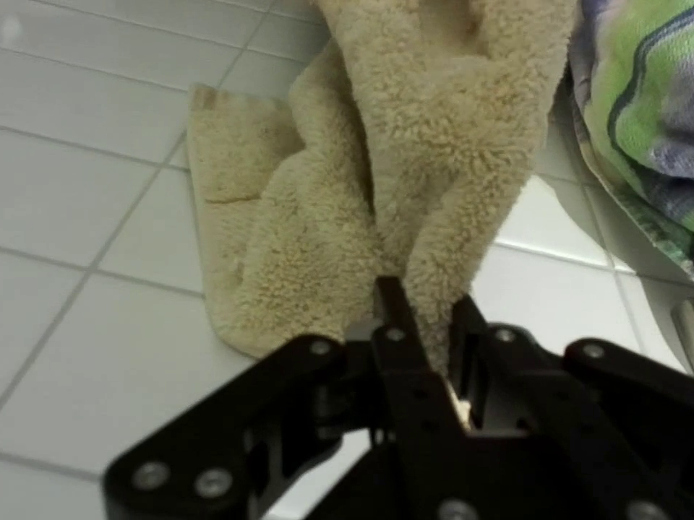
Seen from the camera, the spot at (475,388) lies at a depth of 0.133 m.
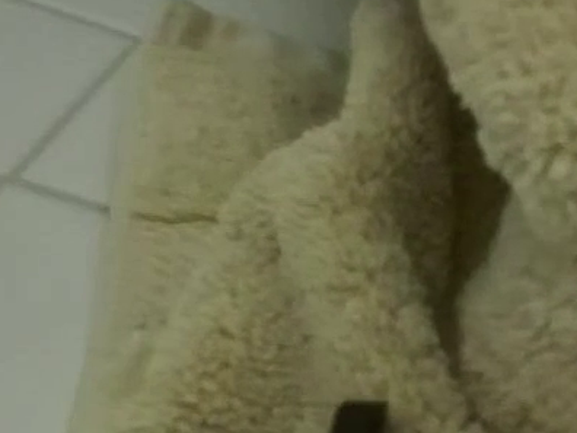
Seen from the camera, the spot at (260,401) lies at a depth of 0.172 m.
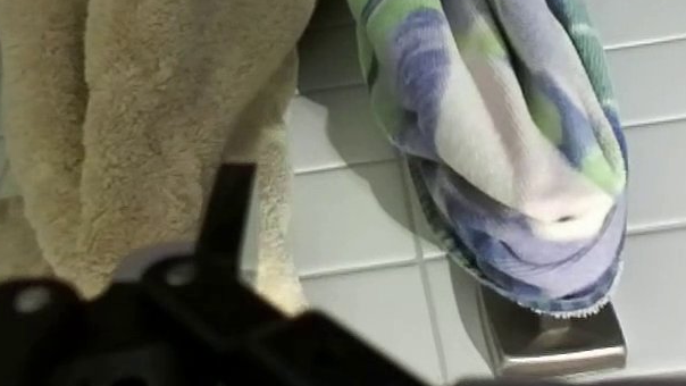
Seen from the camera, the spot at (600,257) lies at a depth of 0.291 m.
